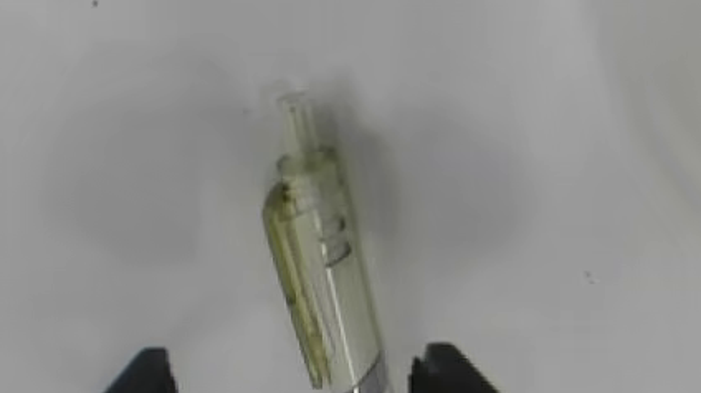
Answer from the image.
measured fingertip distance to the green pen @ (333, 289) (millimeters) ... 28
